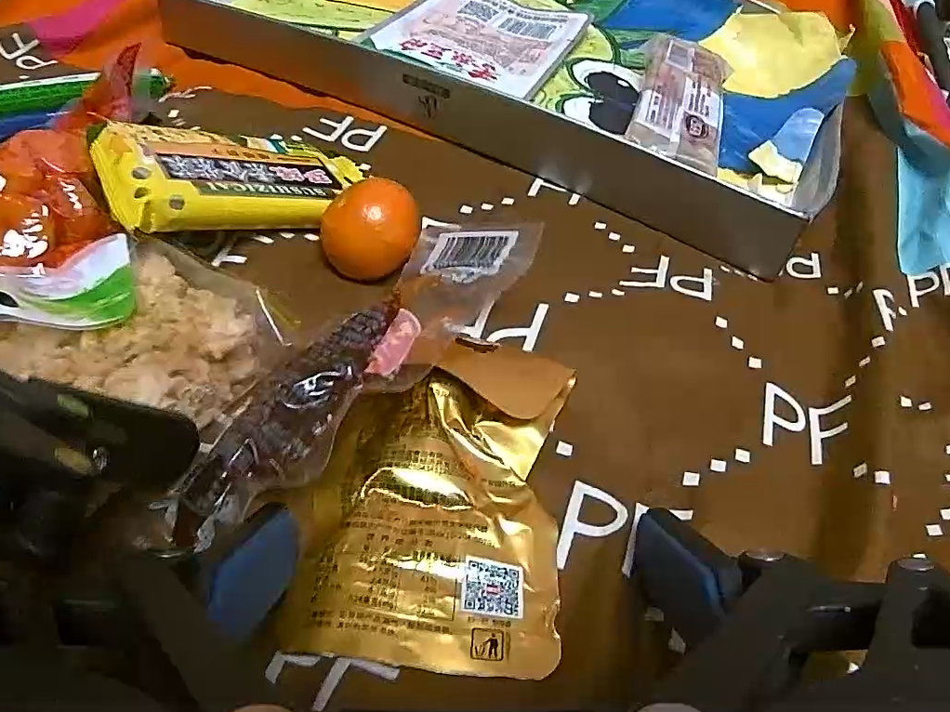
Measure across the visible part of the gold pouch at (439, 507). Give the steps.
Physical span ≈ 6.0 cm
Endpoints: (290, 495), (550, 516)
Apparent span = √((550 − 290)² + (516 − 495)²) = 261 px
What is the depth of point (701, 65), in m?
0.316
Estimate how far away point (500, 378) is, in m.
0.180
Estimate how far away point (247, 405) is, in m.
0.171
